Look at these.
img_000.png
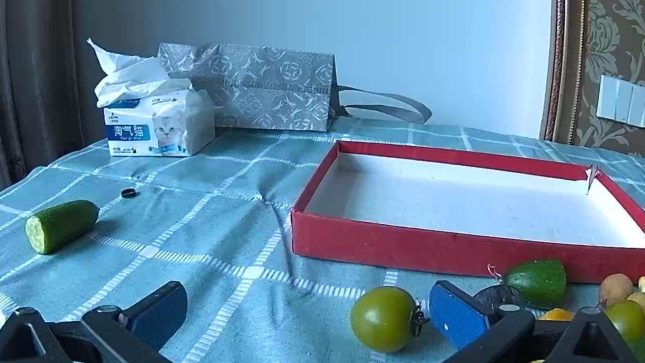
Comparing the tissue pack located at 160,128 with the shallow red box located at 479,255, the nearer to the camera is the shallow red box.
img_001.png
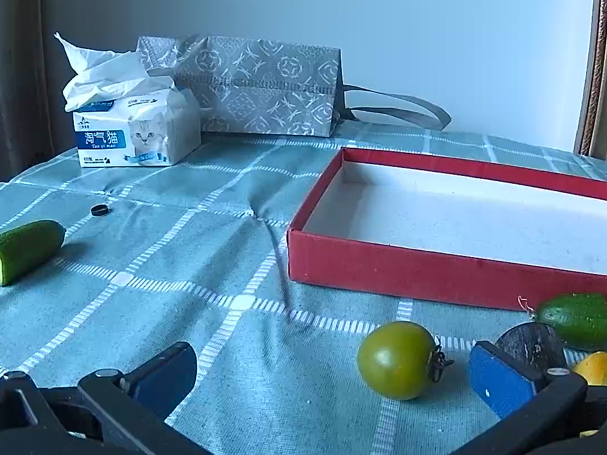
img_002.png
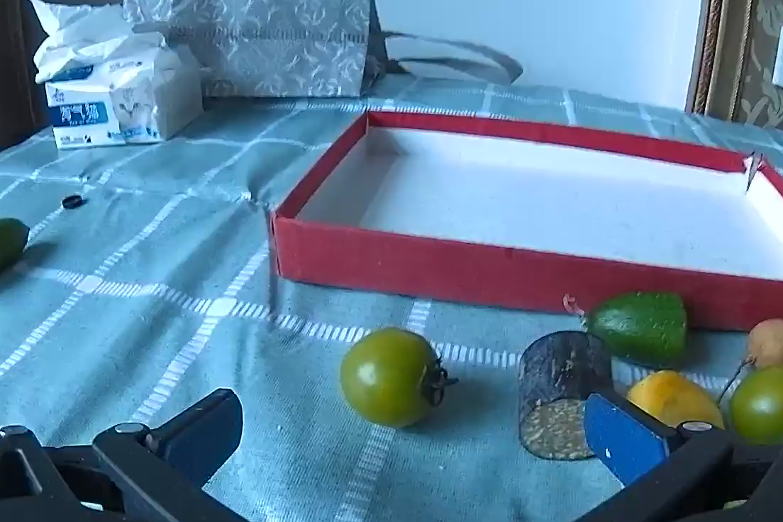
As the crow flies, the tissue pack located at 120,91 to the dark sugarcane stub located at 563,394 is 42.8 cm.
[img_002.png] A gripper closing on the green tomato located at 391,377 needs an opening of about 3.5 cm.
